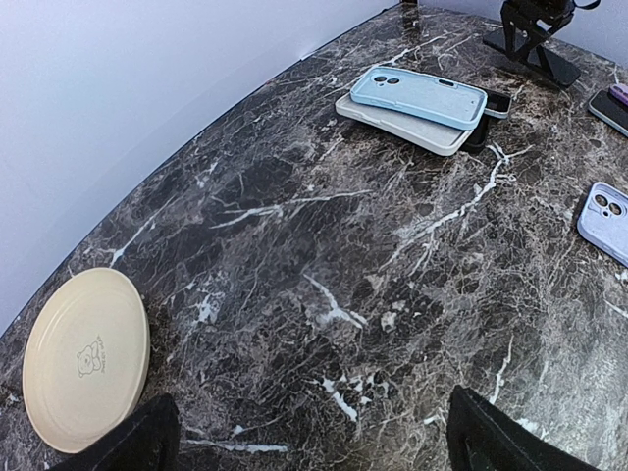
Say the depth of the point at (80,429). Its depth is about 240mm.
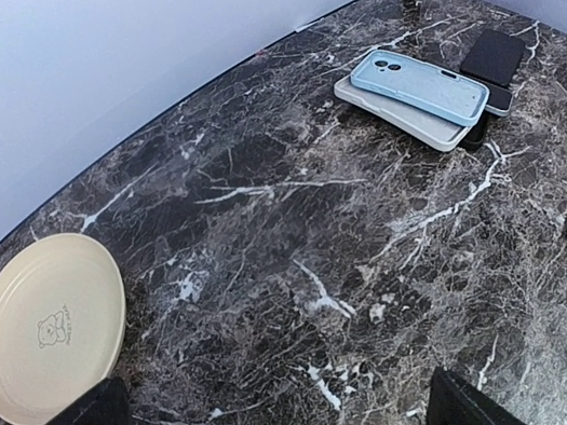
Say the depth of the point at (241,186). Its depth is about 371mm.
